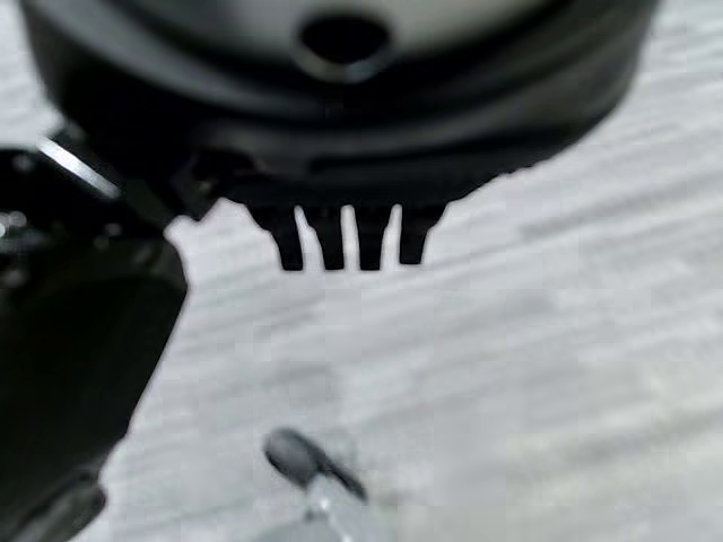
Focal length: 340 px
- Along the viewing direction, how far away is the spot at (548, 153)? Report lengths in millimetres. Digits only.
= 75
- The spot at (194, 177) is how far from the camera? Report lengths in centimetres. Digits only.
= 6.8
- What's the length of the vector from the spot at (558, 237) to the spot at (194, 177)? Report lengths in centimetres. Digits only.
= 76.7
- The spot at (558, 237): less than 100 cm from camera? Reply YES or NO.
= YES
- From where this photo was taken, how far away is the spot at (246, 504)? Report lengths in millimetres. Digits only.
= 599
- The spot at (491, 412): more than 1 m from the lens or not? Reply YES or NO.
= NO
